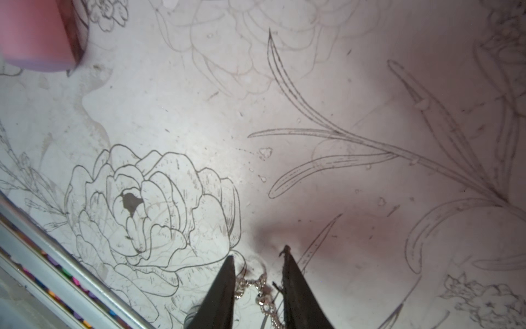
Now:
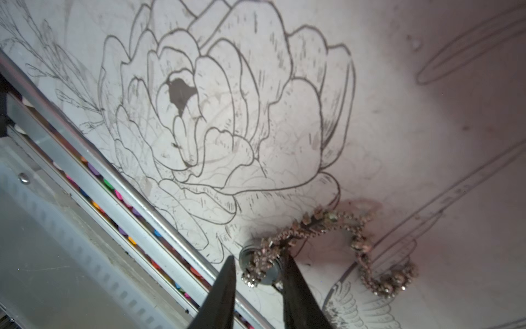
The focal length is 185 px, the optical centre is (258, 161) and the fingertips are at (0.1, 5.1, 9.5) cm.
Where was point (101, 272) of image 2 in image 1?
out of view
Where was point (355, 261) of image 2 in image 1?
[265, 313]
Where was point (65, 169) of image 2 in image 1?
[22, 263]
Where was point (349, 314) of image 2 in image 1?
out of view
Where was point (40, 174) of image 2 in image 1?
out of view
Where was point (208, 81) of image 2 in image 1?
[150, 195]
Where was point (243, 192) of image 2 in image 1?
[182, 268]
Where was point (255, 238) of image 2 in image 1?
[195, 305]
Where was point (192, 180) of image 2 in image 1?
[142, 263]
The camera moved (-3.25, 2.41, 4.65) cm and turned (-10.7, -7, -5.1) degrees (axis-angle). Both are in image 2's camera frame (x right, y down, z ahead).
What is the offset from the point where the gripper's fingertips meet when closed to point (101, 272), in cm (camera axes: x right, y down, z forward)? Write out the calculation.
Match in image 1: out of view, so can't triangulate
Depth ~ 17.2 cm
Right of the camera ~ -14.6 cm
Down from the camera ~ 9.7 cm
From the fingertips = (right, down, depth) - fingertips = (-14.6, 9.7, 17.2) - (0.1, 5.1, 9.5) = (-14.7, 4.6, 7.7) cm
If I closed now, would that point be between the fingertips? no
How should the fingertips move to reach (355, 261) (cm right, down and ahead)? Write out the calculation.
Match in image 1: (265, 313)
Lens distortion: small
Without the rotation = (265, 313) rotated by (10.7, 7, 5.1) degrees = (275, 264)
Parallax in x = 275 - 355 = -80 px
Pixels from centre = 275 - 258 = 17 px
Depth = (focal length * move right - pixels from centre * move ahead) / parallax = (185 * (-3.25) - 17 * 4.65) / (-80) = (-601.25 - 79.05) / (-80) = -680.3 / (-80) = 8.5 cm
Right of the camera ~ 4.5 cm
Down from the camera ~ 4.3 cm
From the fingertips = (right, down, depth) - fingertips = (4.5, 4.3, 8.5) - (0.1, 5.1, 9.5) = (4.4, -0.8, -1.0) cm
If I closed now, would that point be between the fingertips? maybe
